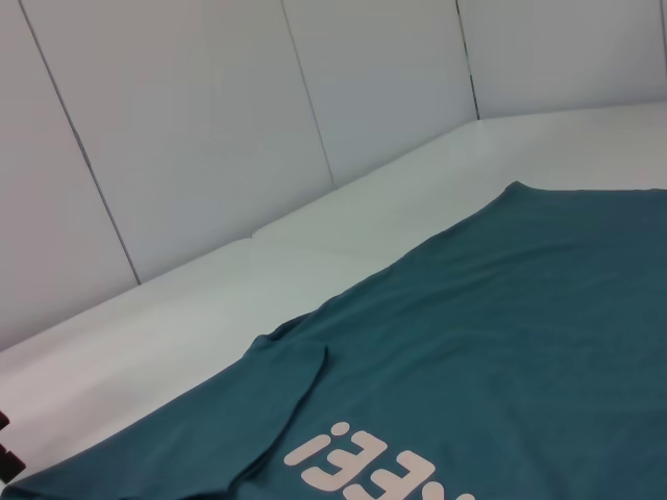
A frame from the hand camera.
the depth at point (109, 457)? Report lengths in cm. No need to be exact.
Depth: 51 cm.

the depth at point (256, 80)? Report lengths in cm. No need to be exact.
Depth: 101 cm.

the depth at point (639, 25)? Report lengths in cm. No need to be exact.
Depth: 99 cm.

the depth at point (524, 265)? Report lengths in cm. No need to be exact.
Depth: 62 cm.

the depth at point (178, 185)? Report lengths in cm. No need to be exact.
Depth: 96 cm.

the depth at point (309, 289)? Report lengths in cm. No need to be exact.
Depth: 72 cm.

